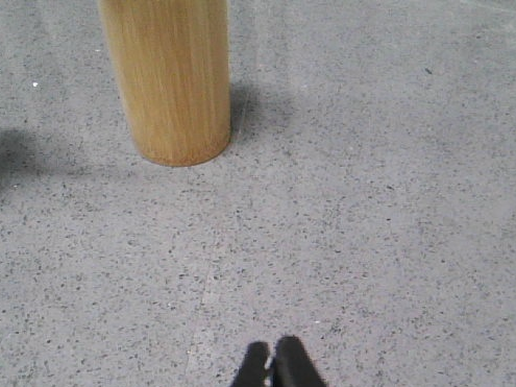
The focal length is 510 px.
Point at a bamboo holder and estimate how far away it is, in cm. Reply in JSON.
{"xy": [168, 44], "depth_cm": 31.9}
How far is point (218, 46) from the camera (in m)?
0.344
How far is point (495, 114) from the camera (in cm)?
45.5
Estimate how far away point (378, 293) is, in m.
0.322
